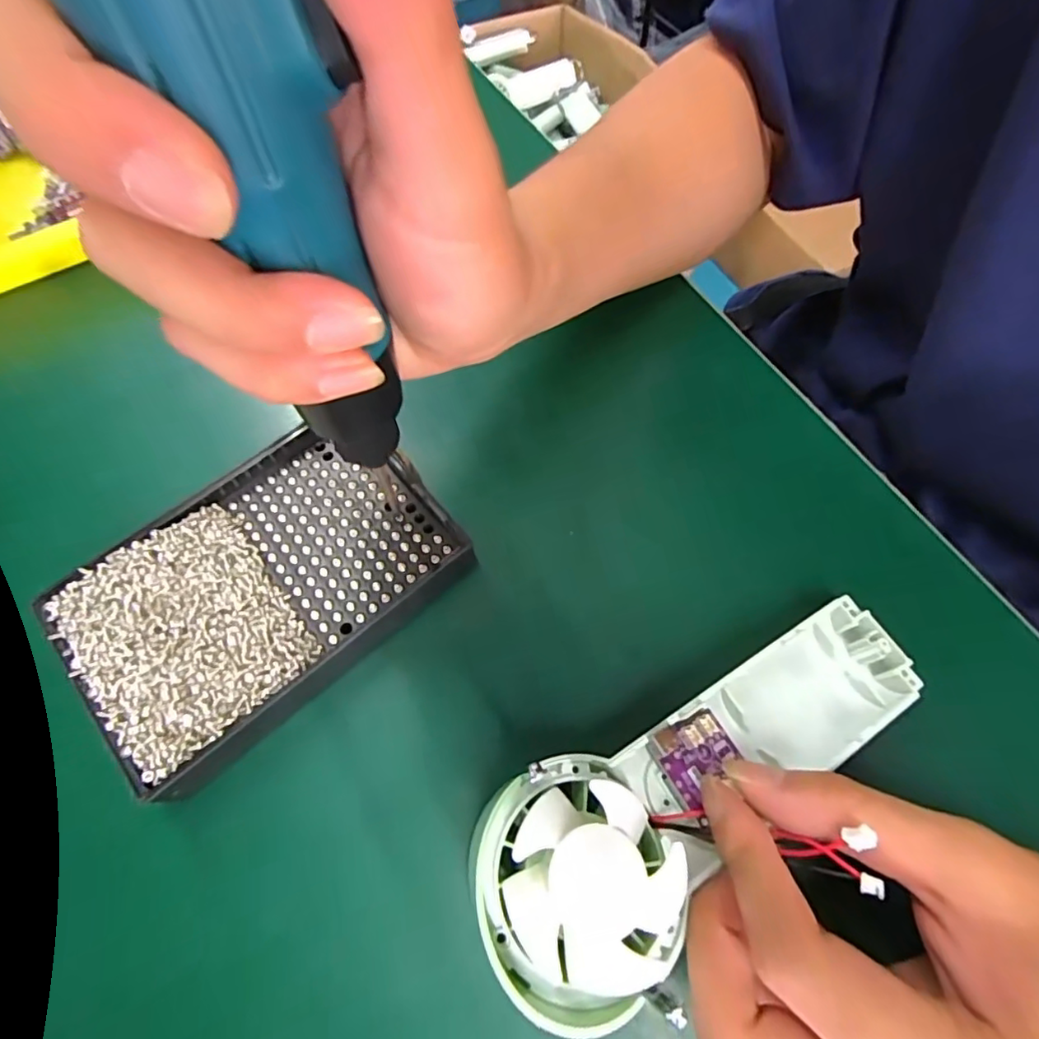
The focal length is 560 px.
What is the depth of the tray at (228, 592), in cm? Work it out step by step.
Edges: (88, 712), (417, 475)
Physical size: about 15.5 cm
Size in pixels = sqrt((417 - 88)^2 + (712 - 475)^2) = 405 px
Distance from the camera = focal length * physical size / size in pixels = 560 * 15.5 / 405 = 21.4 cm
